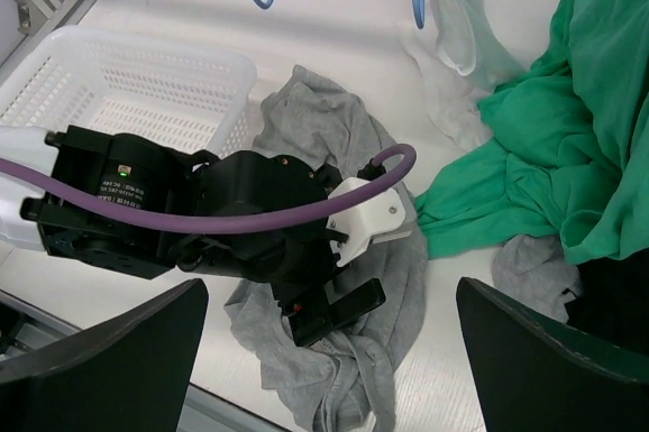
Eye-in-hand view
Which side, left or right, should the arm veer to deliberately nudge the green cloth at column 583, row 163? right
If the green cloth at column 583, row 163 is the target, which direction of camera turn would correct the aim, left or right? right
